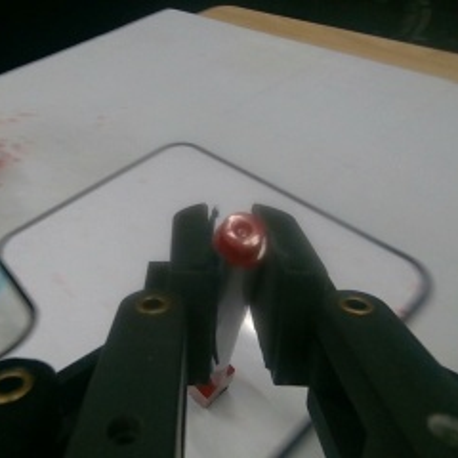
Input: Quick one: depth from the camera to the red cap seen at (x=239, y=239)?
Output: 88 millimetres
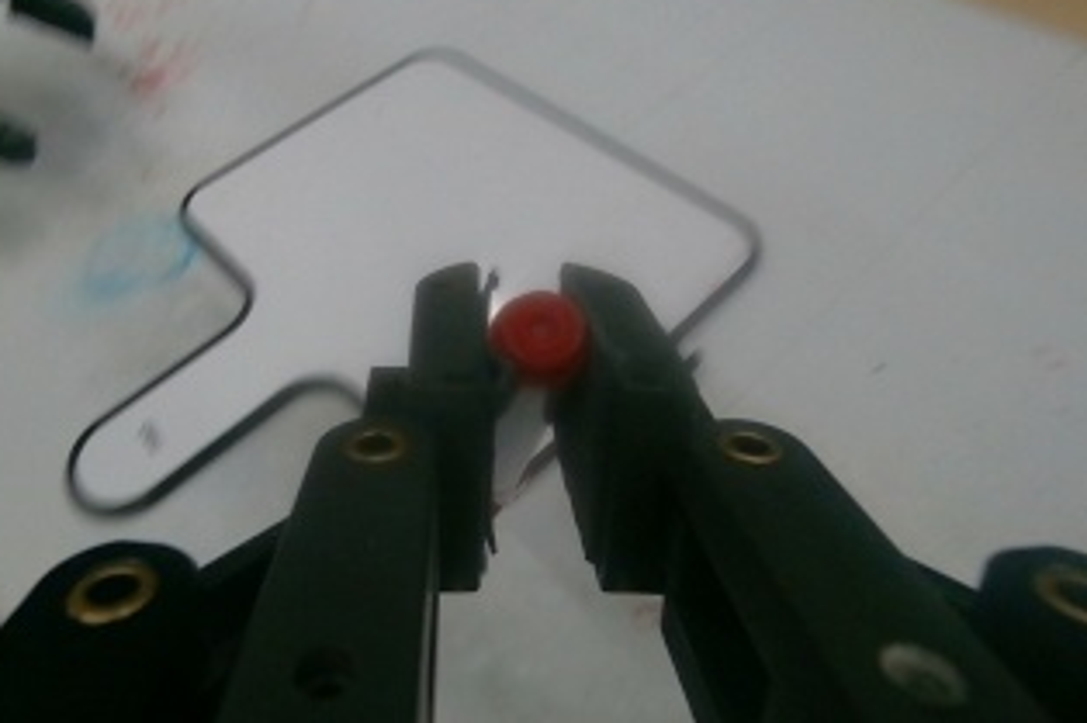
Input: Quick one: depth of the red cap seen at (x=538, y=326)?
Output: 90 millimetres
